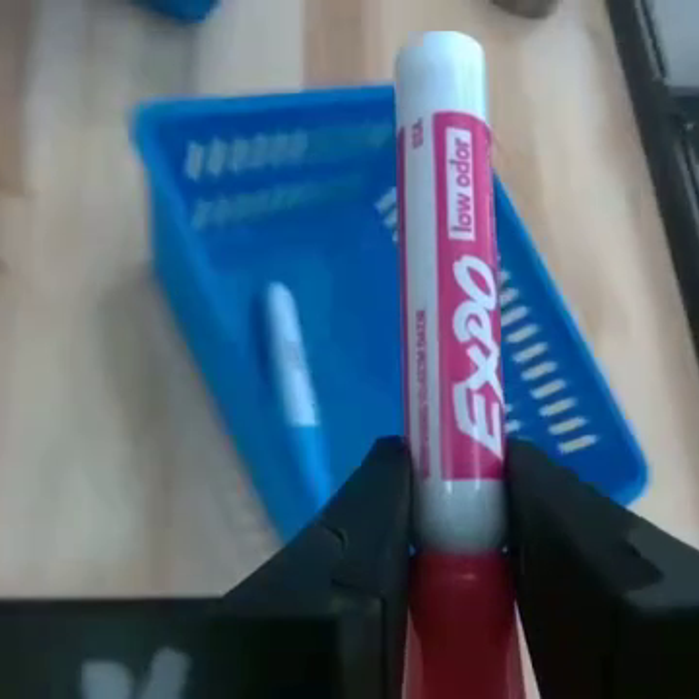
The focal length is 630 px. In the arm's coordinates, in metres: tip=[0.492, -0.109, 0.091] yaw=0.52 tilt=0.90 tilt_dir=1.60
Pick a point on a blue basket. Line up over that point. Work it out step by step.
Blue basket: pixel (268, 166)
Spot straight below the gripper: (264, 523)
Error right in the picture: about -0.015 m
Error up in the picture: about 0.108 m
Picture right, in the arm's axes = (cos(yaw), sin(yaw)) = (cos(0.52), sin(0.52)) = (0.868, 0.497)
Picture up, in the arm's axes = (-sin(yaw), cos(yaw)) = (-0.497, 0.868)
Move = error right * picture right + error up * picture up = -0.015 * (0.868, 0.497) + 0.108 * (-0.497, 0.868) = (-0.067, 0.086) m
New position = tip + move = (0.492, -0.109) + (-0.067, 0.086) = (0.425, -0.023) m
Length of the move = sqrt((-0.067)^2 + 0.086^2) = 0.109 m
Lined up before moving (within 0.02 m)? 0.109 >= 0.02, so no
